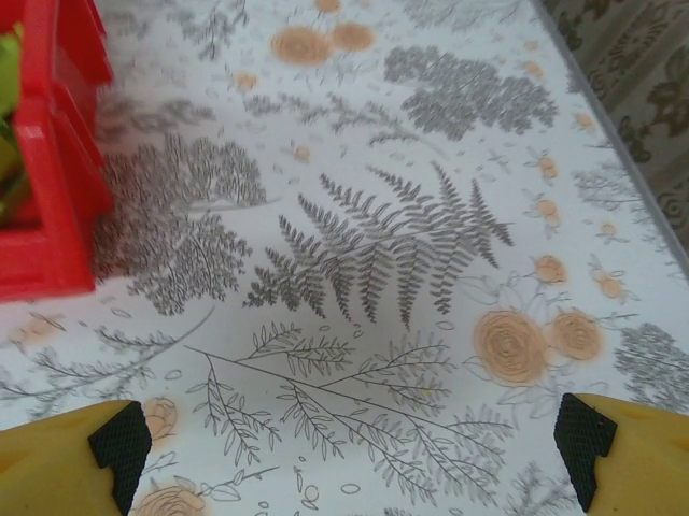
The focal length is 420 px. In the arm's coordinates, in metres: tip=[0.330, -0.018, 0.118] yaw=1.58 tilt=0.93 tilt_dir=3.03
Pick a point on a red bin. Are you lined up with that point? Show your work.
Red bin: pixel (46, 242)
Going straight down, the gripper lands at: (314, 448)
Error right in the image ≈ -0.106 m
Error up in the image ≈ 0.068 m
Image right, in the arm's axes = (cos(yaw), sin(yaw)) = (cos(1.58), sin(1.58)) = (-0.009, 1.000)
Image up, in the arm's axes = (-sin(yaw), cos(yaw)) = (-1.000, -0.009)
Move = error right · image right + error up · image up = -0.106 · (-0.009, 1.000) + 0.068 · (-1.000, -0.009) = (-0.067, -0.107) m
New position = tip + move = (0.330, -0.018) + (-0.067, -0.107) = (0.263, -0.125) m
Distance to move = √((-0.067)² + (-0.107)²) = 0.126 m
Lined up (within 0.02 m)? 0.126 ≥ 0.02, so no
